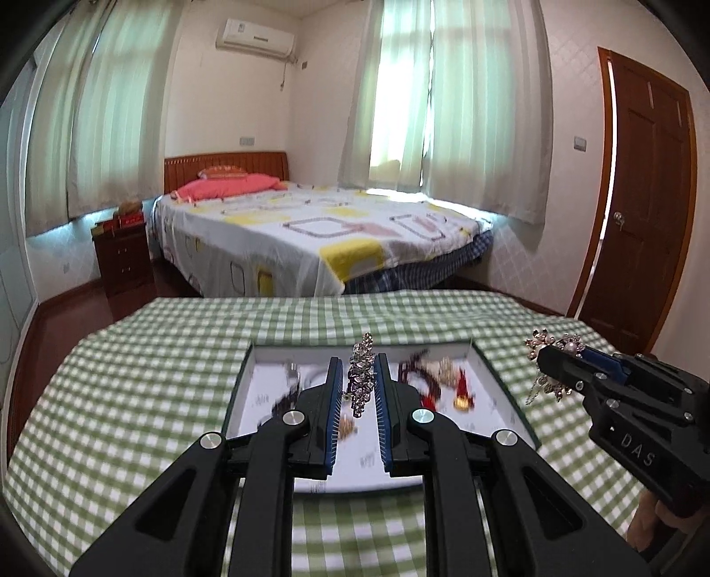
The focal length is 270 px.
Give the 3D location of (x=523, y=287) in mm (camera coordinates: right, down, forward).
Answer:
(1128, -65, 1628)

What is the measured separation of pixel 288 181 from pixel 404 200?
5.022 feet

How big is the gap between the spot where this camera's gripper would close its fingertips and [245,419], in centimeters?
22.3

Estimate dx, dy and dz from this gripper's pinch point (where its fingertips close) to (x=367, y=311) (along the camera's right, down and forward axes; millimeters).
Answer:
(18, -5, 421)

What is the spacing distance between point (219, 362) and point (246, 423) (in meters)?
0.127

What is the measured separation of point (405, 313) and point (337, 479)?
14.99 inches

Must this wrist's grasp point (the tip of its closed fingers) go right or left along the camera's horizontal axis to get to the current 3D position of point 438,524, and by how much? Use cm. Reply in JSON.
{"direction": "right", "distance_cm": 1.7}

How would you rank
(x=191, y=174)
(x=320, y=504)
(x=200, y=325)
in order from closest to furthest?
(x=320, y=504) → (x=200, y=325) → (x=191, y=174)

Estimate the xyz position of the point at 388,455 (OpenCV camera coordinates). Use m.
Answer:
(0.008, 0.044, 0.067)

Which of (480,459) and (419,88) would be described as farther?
(419,88)

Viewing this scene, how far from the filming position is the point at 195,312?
48.8 cm

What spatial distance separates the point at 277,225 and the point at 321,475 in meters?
0.859

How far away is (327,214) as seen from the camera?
1092mm

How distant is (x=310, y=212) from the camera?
3.603 ft

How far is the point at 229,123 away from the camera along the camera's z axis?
79.67 inches

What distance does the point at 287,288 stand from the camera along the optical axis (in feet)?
2.337

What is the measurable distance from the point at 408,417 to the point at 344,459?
0.213m

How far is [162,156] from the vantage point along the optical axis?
156.9 centimetres

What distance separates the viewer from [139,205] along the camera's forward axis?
1470 mm

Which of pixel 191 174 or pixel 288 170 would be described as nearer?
pixel 191 174

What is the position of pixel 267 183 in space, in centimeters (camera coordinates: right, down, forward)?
(-76.9, -96.1, 206.4)

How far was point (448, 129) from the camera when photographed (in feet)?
4.967

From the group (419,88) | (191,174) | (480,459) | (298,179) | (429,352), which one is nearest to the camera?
(480,459)

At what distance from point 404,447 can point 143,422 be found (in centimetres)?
34.2

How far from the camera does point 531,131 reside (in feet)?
3.842

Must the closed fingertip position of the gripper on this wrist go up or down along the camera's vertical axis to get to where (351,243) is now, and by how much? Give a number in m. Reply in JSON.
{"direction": "up", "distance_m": 0.176}

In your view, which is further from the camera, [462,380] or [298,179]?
[298,179]
